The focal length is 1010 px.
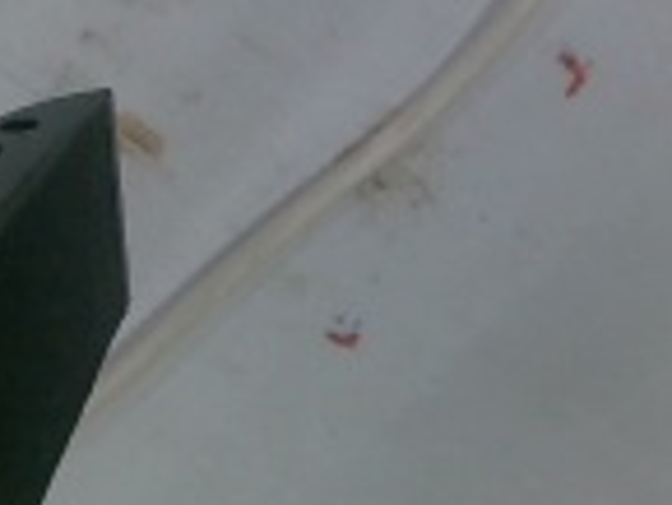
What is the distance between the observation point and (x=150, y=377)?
296 millimetres

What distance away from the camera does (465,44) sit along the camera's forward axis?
238 mm

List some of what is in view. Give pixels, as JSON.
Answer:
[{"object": "cord", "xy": [470, 67]}]

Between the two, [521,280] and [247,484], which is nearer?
[521,280]

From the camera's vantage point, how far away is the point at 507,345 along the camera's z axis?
0.277 meters

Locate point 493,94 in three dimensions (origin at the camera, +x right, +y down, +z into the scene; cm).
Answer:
(3.9, -3.9, 24.6)

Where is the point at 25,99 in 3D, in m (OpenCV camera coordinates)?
(-0.081, -0.040, 0.261)

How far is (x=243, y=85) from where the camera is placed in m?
0.252

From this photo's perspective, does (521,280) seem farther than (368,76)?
Yes

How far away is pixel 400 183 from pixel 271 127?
0.036m

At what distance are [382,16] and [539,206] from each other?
2.52 inches

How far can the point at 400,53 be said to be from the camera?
24.3cm

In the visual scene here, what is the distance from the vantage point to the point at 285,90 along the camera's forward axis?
251 mm

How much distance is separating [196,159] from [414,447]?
0.105 metres

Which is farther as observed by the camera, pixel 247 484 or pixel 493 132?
pixel 247 484

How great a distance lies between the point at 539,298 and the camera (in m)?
0.270

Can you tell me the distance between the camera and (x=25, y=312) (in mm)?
86
